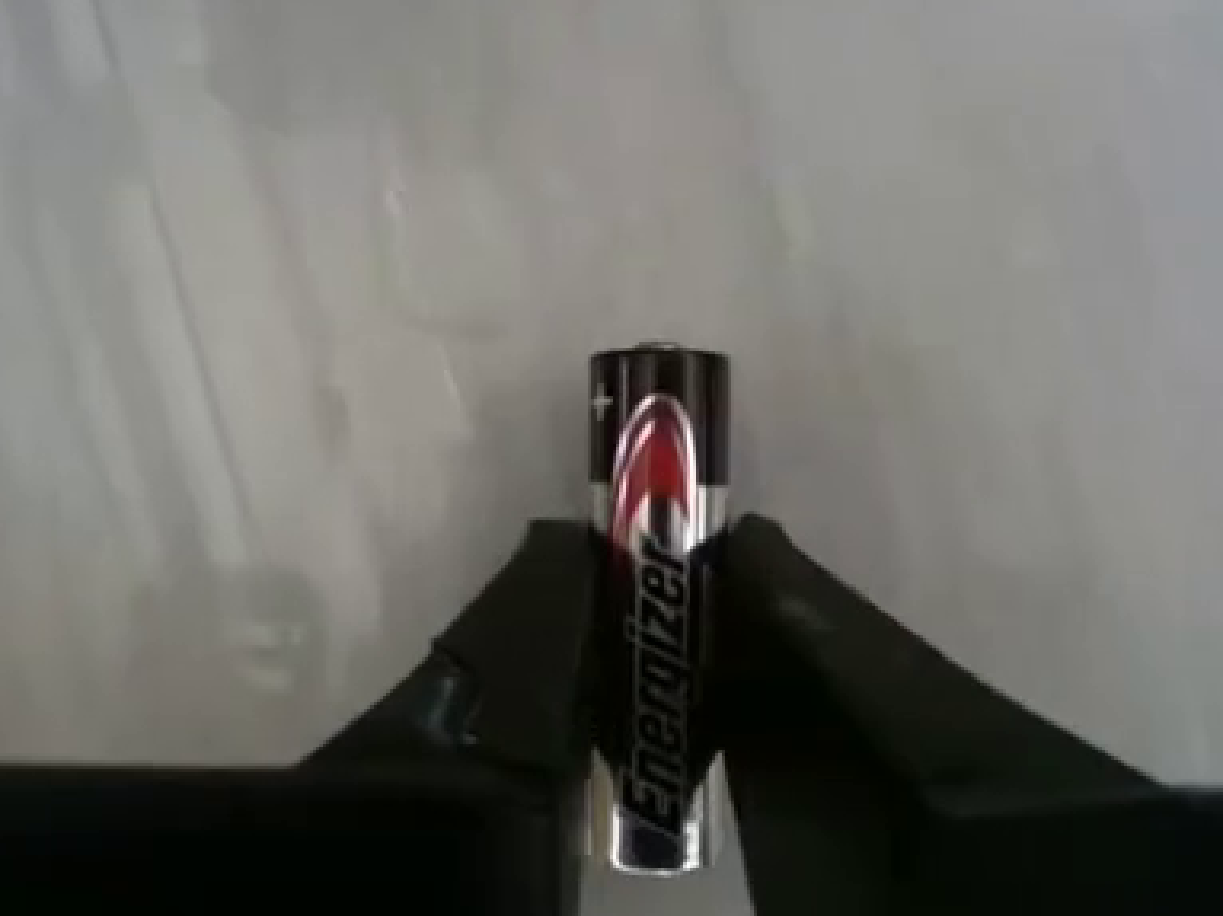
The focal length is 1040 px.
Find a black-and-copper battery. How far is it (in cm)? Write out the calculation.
Pixel: (656, 381)
Opposite edges: (657, 343), (657, 872)
Apparent span = 872 − 343 = 529 px
True span ≈ 4.8 cm
Distance = focal length × true span / apparent span = 1040 × 4.8 / 529 = 9.4 cm
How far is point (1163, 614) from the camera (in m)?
0.104
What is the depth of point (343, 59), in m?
0.112
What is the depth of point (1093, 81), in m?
0.109
